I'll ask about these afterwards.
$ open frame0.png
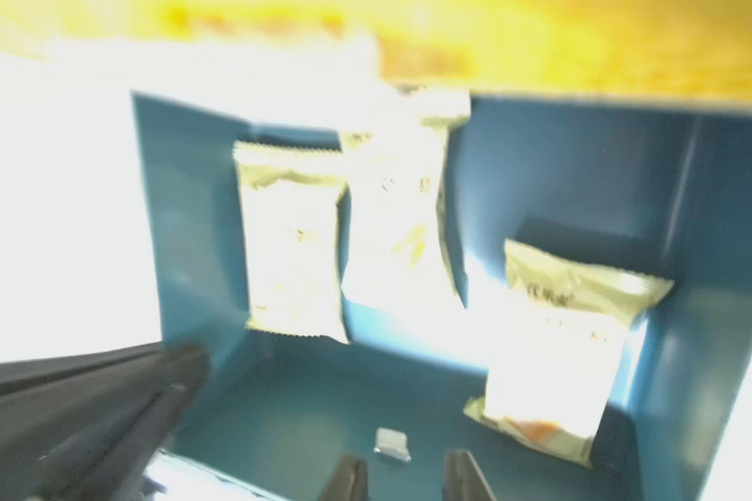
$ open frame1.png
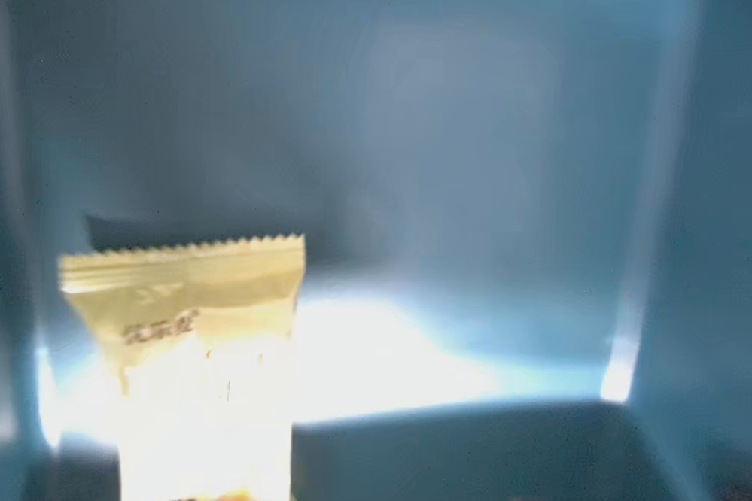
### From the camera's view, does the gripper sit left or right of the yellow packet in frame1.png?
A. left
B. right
B

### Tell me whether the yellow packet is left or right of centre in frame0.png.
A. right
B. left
A

